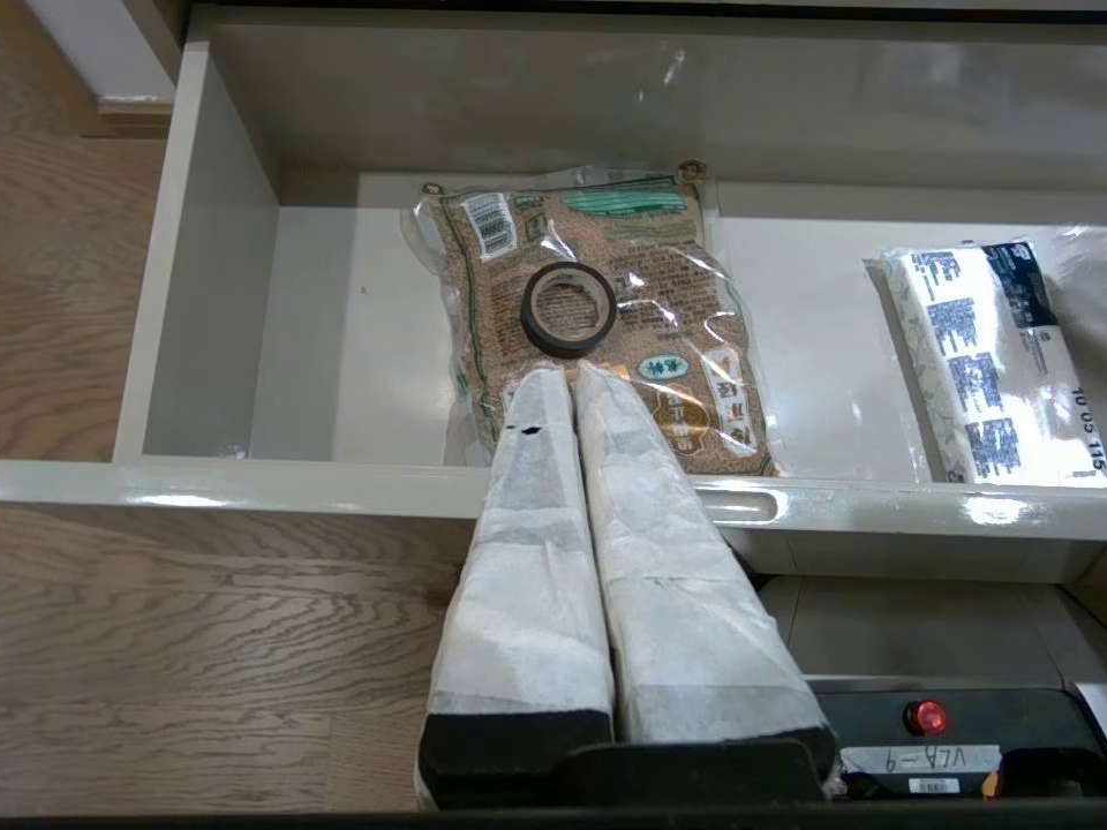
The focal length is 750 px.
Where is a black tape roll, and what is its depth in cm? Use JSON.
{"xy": [556, 344], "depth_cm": 49.4}
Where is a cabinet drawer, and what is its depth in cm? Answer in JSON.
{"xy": [885, 134], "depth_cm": 52.3}
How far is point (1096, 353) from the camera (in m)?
0.541
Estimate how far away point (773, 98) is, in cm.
49.3
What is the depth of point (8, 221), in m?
1.036
